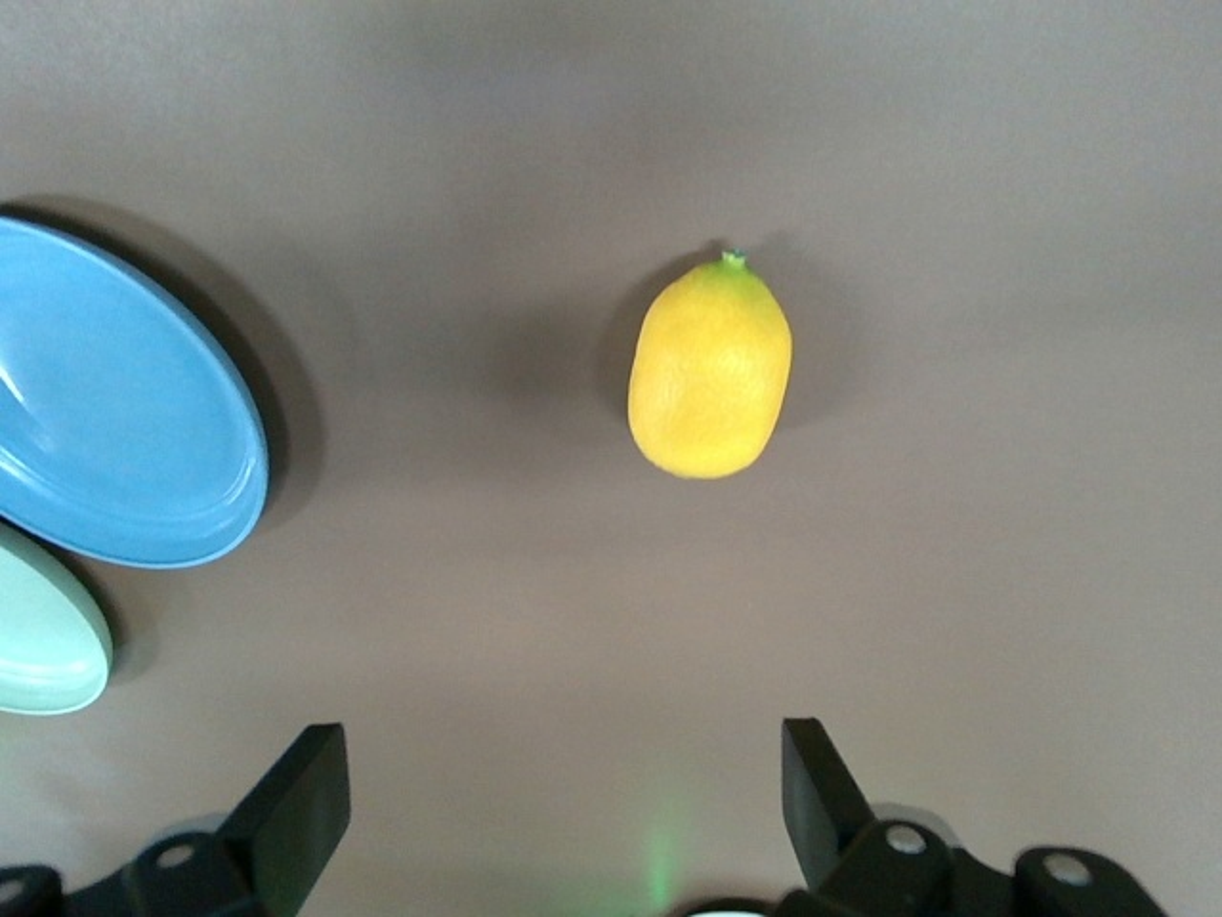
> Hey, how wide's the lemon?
~5.7 cm.
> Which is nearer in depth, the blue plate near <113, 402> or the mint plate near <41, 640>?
The blue plate.
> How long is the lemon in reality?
~8.8 cm.
